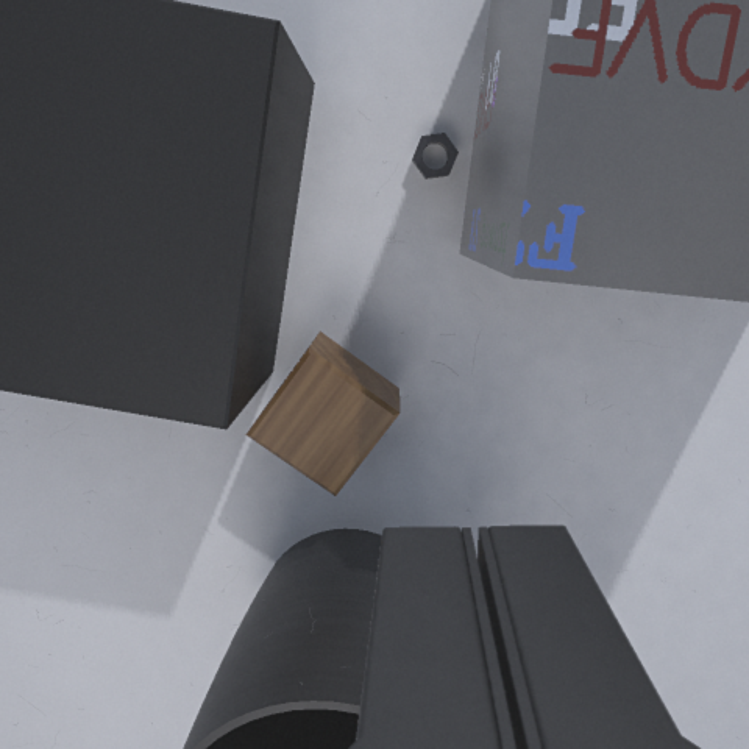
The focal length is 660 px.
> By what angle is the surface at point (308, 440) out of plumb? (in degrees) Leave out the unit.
90
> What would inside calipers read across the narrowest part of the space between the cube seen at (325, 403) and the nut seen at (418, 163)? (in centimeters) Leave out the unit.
6
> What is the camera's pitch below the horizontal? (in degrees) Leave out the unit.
77
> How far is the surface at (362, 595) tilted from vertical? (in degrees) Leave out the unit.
3
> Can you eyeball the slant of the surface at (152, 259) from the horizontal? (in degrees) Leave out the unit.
0
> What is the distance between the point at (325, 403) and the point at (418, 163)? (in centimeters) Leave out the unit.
8
